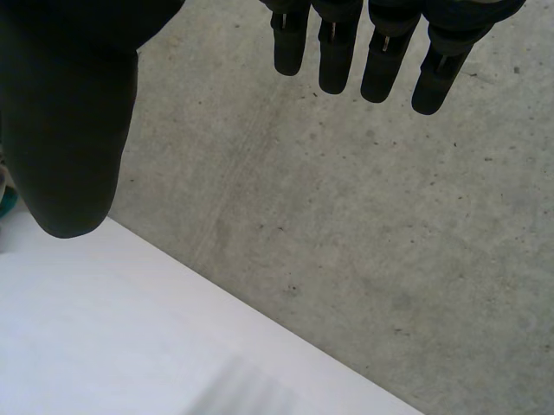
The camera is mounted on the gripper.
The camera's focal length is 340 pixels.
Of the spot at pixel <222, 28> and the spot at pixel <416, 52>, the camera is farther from the spot at pixel <222, 28>.
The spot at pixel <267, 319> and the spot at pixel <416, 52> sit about 56.4 cm from each other.
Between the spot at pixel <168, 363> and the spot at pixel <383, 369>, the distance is 40.5 cm.
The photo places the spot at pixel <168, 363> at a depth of 40.9 cm.
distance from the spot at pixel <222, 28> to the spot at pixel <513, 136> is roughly 57.6 cm
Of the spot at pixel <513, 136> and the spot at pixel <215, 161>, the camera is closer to the spot at pixel <513, 136>.
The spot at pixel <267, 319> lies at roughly 66.0 cm from the camera.
